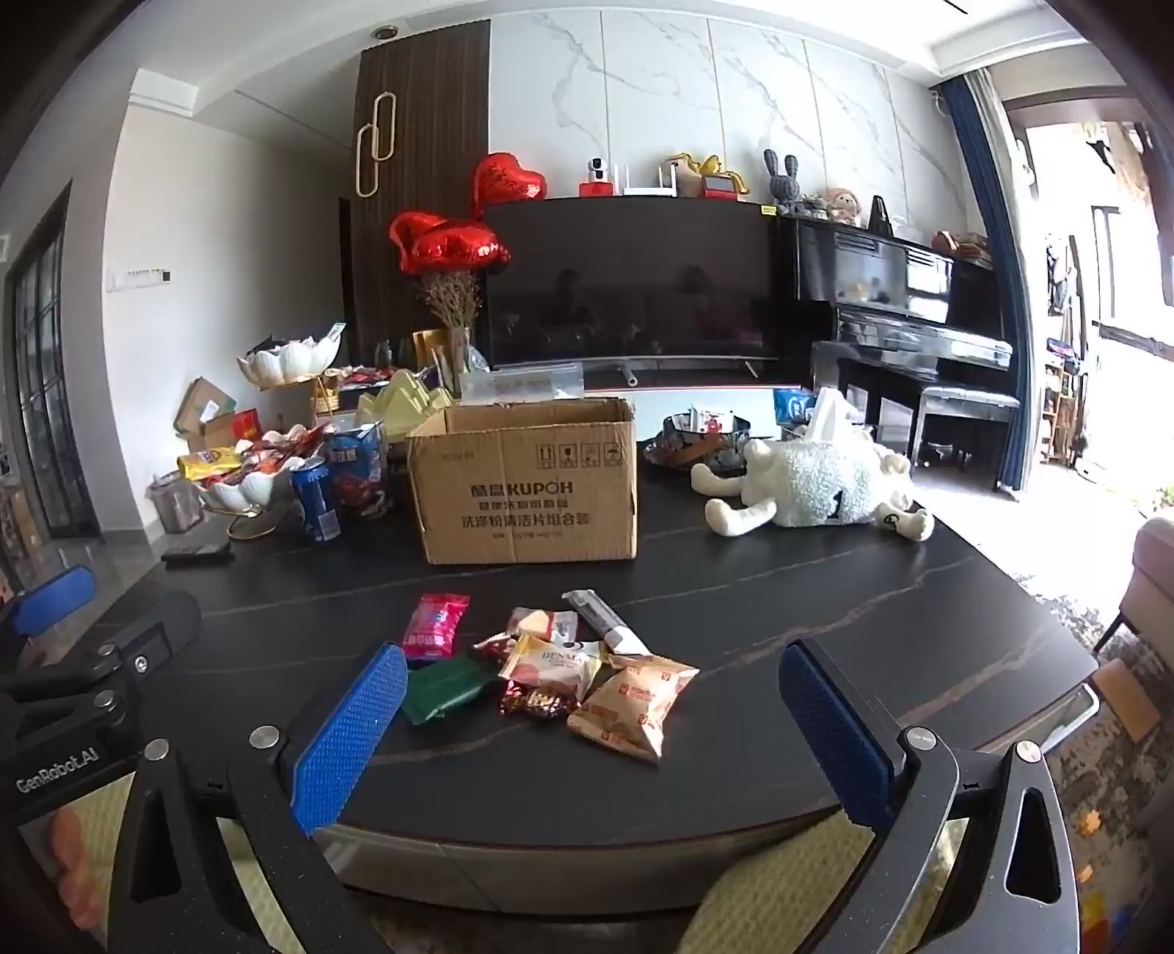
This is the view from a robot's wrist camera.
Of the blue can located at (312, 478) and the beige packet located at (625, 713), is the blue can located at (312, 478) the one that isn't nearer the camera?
Yes.
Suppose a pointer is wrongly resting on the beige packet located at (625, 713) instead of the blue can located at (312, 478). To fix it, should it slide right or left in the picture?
Left.
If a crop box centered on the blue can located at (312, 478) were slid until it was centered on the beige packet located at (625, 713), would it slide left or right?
Right.
